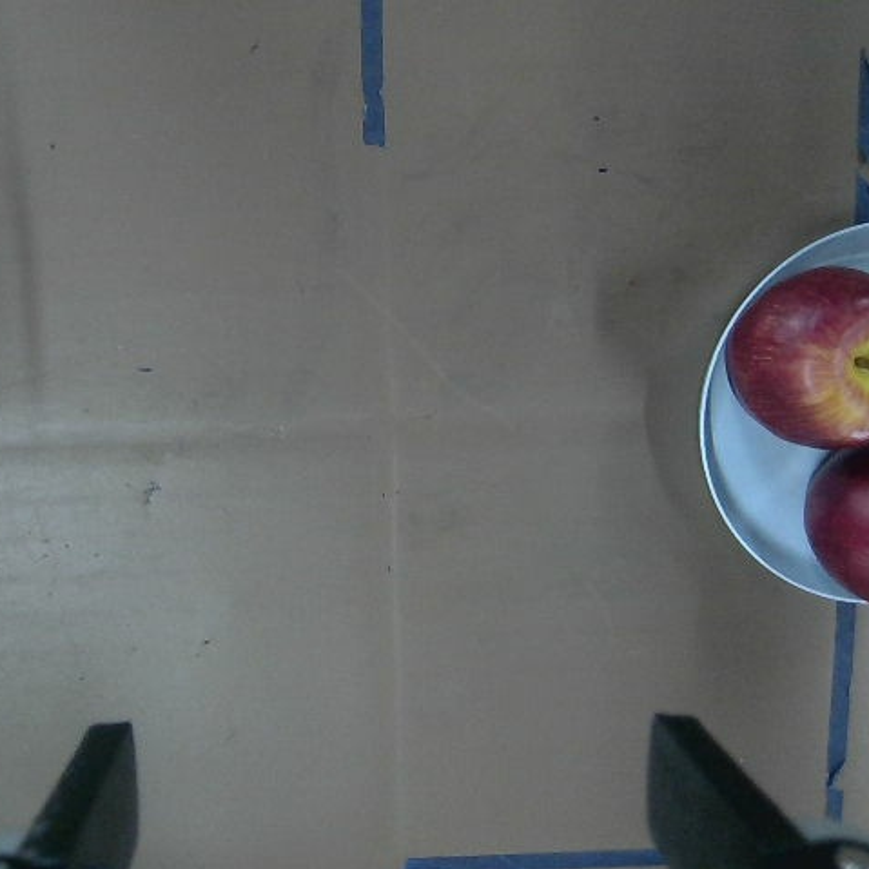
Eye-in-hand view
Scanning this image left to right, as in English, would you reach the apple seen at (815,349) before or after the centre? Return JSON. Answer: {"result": "after"}
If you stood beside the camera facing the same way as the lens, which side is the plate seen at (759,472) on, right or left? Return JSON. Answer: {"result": "right"}
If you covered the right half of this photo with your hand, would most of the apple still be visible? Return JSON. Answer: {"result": "no"}
